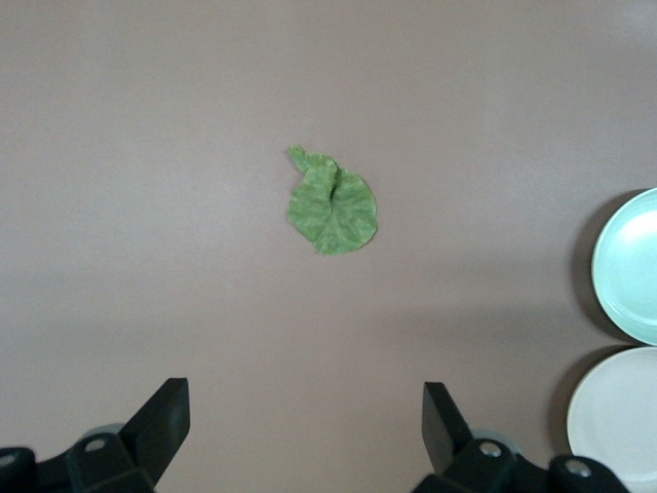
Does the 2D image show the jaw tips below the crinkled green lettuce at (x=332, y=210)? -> yes
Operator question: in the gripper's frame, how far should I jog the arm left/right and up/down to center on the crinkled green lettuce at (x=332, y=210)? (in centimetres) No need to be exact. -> right: 1 centimetre; up: 8 centimetres
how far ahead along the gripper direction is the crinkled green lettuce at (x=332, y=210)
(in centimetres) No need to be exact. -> 35 centimetres
